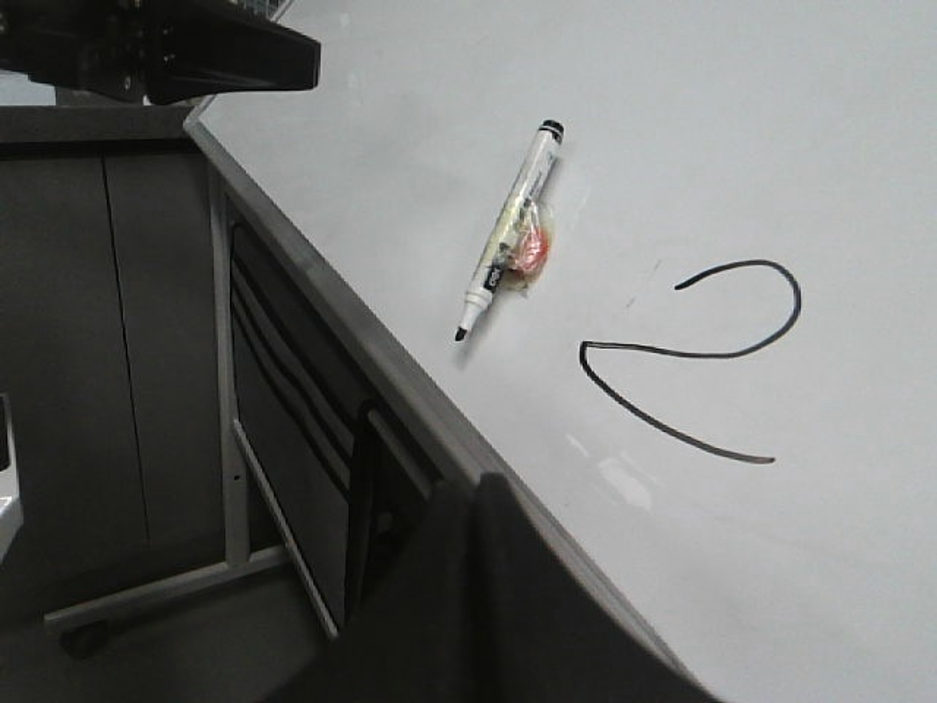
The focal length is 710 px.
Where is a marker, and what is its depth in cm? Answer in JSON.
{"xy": [542, 154], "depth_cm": 40.4}
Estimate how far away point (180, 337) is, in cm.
102.0
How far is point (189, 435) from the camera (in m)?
1.117
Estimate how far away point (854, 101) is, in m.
0.320
